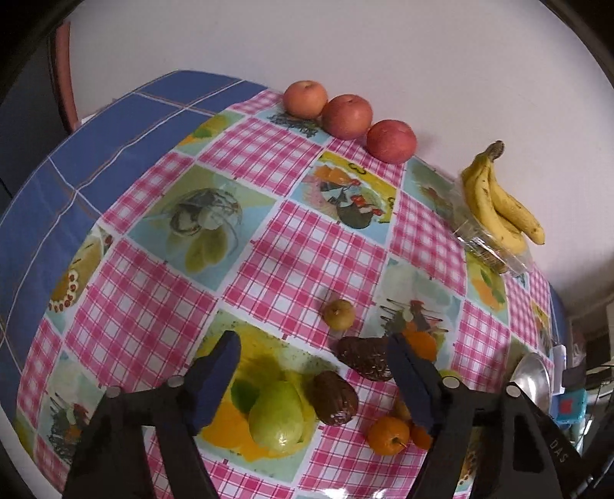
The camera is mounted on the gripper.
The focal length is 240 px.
**Question:** Between the dark brown scaly fruit at 337,399 and the small yellow-green fruit at 339,314, which is further from where the shot was taken?
**Answer:** the small yellow-green fruit

**Question:** I'd like to know which is nearer the camera: the worktop or the green guava.
**Answer:** the green guava

**Question:** What's the camera depth reading for the orange?
**Answer:** 5.7 in

**Question:** Determine whether the small yellow-green fruit at 339,314 is narrower than 2 in. Write 1 for yes and 0 for no.
**Answer:** 1

**Question:** Next, the distance between the worktop at 291,245 and the dark brown scaly fruit at 337,399.
**Answer:** 5.5 in

